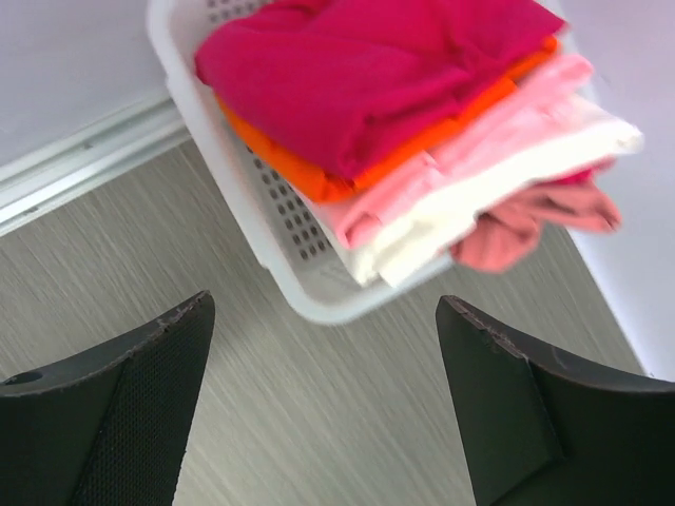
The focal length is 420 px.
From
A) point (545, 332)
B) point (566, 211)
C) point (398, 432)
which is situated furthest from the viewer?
point (545, 332)

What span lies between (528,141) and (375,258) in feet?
0.40

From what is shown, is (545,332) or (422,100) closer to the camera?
(422,100)

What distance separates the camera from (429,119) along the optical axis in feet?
0.78

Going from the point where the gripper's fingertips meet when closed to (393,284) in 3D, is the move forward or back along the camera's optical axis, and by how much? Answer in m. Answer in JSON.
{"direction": "forward", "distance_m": 0.124}

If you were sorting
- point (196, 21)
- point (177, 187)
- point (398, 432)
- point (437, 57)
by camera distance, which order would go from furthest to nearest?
point (398, 432)
point (177, 187)
point (196, 21)
point (437, 57)

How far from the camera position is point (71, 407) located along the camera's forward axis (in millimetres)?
67

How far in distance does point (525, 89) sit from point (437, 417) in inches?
12.65

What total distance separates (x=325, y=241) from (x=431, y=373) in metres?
0.18

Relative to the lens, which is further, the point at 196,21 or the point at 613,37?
the point at 613,37

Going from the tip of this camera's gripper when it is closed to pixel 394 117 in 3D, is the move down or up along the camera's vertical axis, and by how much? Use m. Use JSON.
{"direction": "up", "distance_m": 0.093}

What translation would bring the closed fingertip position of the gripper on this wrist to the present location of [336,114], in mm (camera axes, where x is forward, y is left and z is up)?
(64, -3, 91)

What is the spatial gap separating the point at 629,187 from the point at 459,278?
7.82 inches

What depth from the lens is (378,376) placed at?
411 millimetres

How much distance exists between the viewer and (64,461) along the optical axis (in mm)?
66

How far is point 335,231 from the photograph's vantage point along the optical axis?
9.72 inches

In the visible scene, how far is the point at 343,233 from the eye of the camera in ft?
0.82

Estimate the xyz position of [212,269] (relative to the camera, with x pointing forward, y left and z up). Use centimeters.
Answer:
(36.8, 11.2, -1.2)

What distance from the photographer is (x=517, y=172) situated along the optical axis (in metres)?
0.26

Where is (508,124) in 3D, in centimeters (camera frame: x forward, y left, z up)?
(26.5, -10.9, 8.4)

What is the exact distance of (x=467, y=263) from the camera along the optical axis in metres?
0.32

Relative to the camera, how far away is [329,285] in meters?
0.34

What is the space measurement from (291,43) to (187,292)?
0.22 metres

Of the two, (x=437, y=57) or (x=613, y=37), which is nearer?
(x=437, y=57)

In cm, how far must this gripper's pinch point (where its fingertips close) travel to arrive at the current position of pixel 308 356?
25.4

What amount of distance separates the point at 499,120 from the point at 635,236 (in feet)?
0.98

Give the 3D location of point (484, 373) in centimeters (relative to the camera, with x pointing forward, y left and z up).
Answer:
(10.6, -3.8, -3.1)
